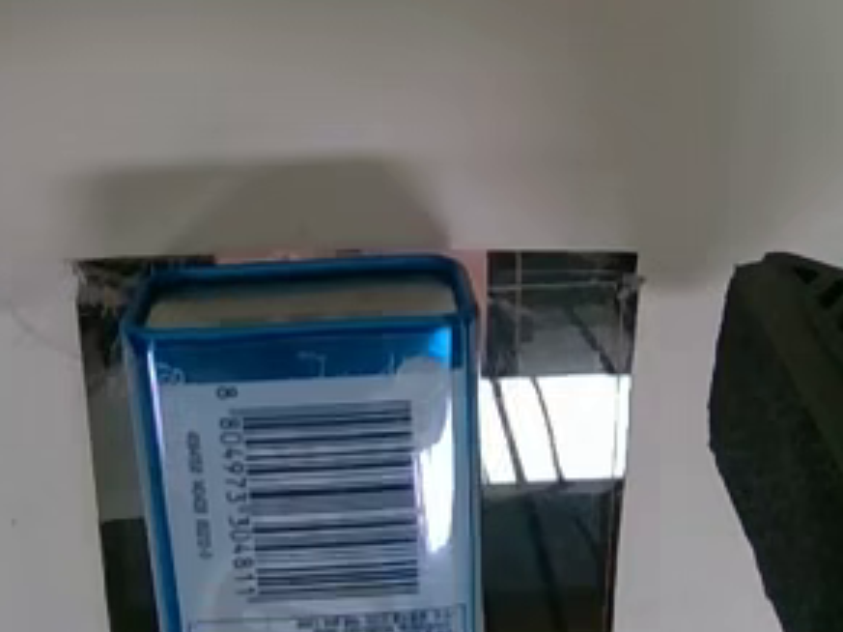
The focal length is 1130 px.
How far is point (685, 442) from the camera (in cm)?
14.9
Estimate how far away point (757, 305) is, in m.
0.108
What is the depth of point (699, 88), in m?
0.133
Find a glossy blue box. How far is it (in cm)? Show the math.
Location: (328, 587)
Endpoints: (156, 573), (477, 555)
Span in the image = sqrt((477 - 156)**2 + (573 - 555)**2) = 322 px
Actual span ~ 3.7 cm
Depth = focal length * actual span / span in the image = 1130 * 3.7 / 322 = 13.0 cm
